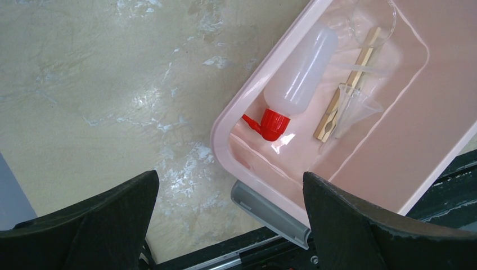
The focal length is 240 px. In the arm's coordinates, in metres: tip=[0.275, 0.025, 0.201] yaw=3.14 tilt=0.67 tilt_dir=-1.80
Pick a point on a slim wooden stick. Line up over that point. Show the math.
Slim wooden stick: pixel (327, 125)
Where the gripper would land: (221, 156)
Error right in the picture ≈ 0.173 m
Error up in the picture ≈ 0.000 m
Picture right, in the arm's axes = (cos(yaw), sin(yaw)) = (cos(3.14), sin(3.14)) = (-1.000, 0.002)
Picture up, in the arm's axes = (-sin(yaw), cos(yaw)) = (-0.002, -1.000)
Move = error right × picture right + error up × picture up = 0.173 × (-1.000, 0.002) + 0.000 × (-0.002, -1.000) = (-0.173, 0.000) m
Goal = tip + move = (0.275, 0.025) + (-0.173, 0.000) = (0.102, 0.025) m
Distance to move = √((-0.173)² + 0.000²) = 0.173 m
Lined up already (within 0.02 m)? 0.173 ≥ 0.02, so no
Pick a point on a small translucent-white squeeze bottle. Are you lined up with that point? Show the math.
Small translucent-white squeeze bottle: pixel (290, 88)
Where the gripper would land: (221, 156)
Error right in the picture ≈ 0.093 m
Error up in the picture ≈ 0.053 m
Picture right, in the arm's axes = (cos(yaw), sin(yaw)) = (cos(3.14), sin(3.14)) = (-1.000, 0.002)
Picture up, in the arm's axes = (-sin(yaw), cos(yaw)) = (-0.002, -1.000)
Move = error right × picture right + error up × picture up = 0.093 × (-1.000, 0.002) + 0.053 × (-0.002, -1.000) = (-0.093, -0.053) m
Goal = tip + move = (0.275, 0.025) + (-0.093, -0.053) = (0.182, -0.028) m
Distance to move = √((-0.093)² + (-0.053)²) = 0.107 m
Lined up (within 0.02 m)? 0.107 ≥ 0.02, so no
